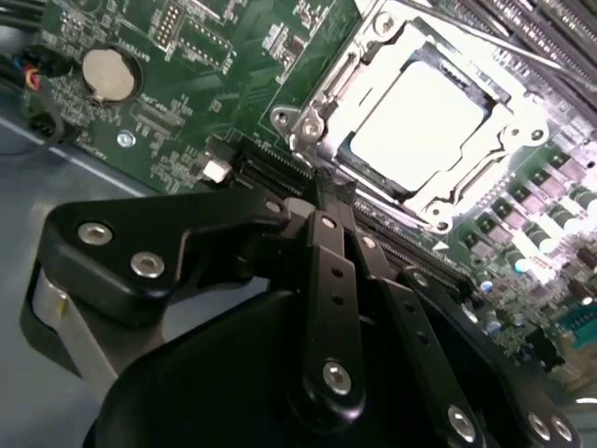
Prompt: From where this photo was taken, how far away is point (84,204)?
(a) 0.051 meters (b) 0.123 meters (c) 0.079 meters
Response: c

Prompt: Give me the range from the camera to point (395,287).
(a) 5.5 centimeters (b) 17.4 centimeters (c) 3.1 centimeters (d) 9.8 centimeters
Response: d

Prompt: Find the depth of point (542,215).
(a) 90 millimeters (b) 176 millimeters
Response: b

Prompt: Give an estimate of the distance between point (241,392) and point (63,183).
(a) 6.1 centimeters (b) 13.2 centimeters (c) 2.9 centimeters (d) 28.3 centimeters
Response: b

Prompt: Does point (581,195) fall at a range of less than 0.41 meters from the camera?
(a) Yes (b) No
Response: a

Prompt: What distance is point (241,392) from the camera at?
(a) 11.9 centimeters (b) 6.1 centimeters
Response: b

